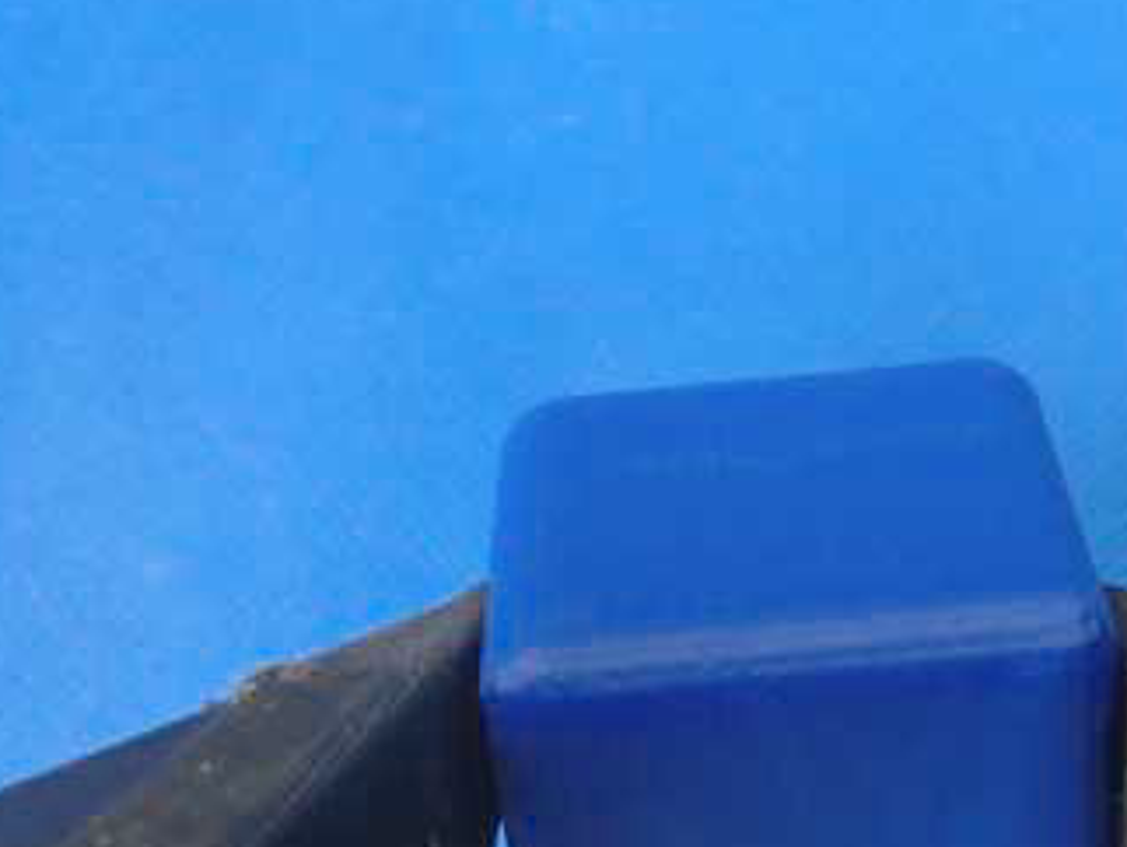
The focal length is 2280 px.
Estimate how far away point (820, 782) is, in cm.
13.3
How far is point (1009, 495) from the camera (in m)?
0.141
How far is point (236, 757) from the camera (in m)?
0.113
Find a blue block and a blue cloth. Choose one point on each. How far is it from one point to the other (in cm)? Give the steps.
Blue block: at (803, 656), depth ≈ 12.9 cm
Blue cloth: at (236, 96), depth ≈ 22.2 cm
Offset across the image ≈ 7.5 cm
Depth offset = 22.2 - 12.9 = 9.3 cm
Total distance = √(offset across the image² + depth offset²) = √(7.5² + 9.3²) = 11.9 cm
